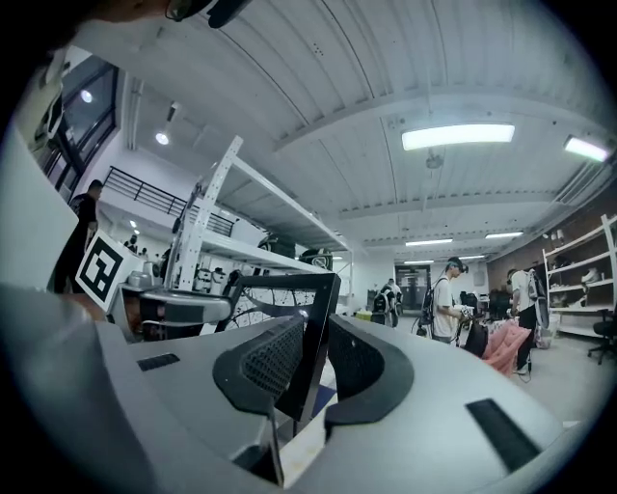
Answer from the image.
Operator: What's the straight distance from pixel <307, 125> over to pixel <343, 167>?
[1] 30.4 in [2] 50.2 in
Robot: 1
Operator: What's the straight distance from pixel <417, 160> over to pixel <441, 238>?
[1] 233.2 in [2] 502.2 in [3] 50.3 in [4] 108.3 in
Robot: 4
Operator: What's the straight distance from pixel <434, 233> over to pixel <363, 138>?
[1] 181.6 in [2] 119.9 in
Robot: 2
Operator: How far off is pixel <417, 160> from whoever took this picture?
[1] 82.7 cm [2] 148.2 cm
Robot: 2
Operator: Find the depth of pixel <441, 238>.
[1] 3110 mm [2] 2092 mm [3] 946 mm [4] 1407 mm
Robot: 1
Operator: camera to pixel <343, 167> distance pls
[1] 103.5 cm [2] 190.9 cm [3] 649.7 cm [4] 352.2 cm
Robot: 2
